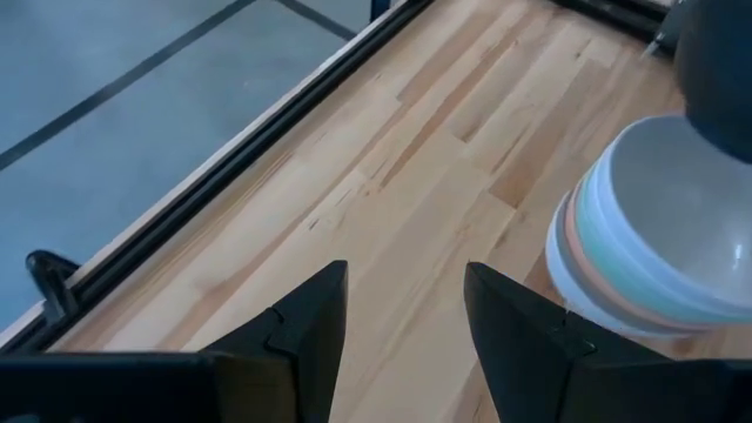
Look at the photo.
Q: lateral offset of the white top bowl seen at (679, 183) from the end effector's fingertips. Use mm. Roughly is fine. 213 millimetres right
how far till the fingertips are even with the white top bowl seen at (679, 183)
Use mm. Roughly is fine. approximately 175 millimetres
